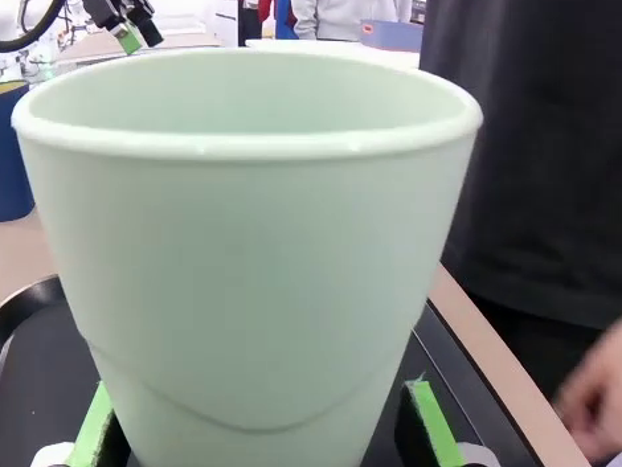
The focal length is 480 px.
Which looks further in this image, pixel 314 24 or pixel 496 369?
pixel 314 24

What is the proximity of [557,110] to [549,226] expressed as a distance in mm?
81

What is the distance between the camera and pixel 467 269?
35.4 centimetres

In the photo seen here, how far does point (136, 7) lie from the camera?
1.820 feet

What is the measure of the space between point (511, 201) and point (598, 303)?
0.333ft

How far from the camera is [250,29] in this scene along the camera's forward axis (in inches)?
147.19

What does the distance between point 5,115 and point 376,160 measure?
0.380m

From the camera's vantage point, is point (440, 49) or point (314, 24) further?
point (314, 24)

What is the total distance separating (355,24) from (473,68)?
1.580 metres

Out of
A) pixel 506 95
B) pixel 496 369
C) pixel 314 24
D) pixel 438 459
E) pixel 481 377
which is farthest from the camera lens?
pixel 314 24

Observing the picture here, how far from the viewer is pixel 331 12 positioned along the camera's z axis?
175.7 cm

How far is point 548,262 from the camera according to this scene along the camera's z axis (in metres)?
0.316

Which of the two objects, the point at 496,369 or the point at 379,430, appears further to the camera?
the point at 496,369

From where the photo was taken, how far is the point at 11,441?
0.179 metres

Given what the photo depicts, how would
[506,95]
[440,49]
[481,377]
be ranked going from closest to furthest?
[481,377] → [506,95] → [440,49]

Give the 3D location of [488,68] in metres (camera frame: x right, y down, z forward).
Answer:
(0.131, -0.122, 0.322)

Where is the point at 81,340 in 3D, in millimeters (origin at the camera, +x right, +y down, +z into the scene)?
(-131, 60, 246)

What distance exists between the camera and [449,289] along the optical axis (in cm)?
32.1

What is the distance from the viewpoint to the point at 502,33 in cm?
29.8

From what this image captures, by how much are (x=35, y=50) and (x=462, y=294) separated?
2.019 m

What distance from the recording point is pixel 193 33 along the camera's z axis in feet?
6.130

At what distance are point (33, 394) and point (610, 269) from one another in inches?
14.73

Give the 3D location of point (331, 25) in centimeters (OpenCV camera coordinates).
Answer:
(9.3, -82.4, 177.8)
